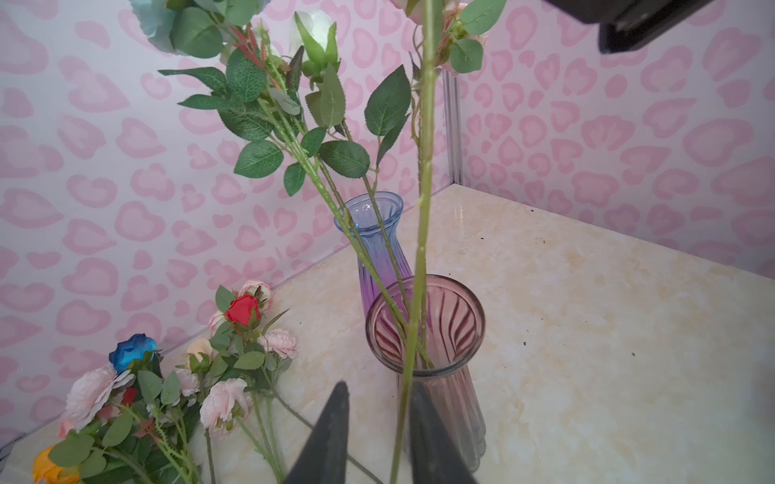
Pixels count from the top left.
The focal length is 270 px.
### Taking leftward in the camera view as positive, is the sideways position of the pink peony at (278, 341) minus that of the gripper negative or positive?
Positive

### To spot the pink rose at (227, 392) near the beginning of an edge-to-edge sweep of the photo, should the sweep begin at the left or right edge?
Left

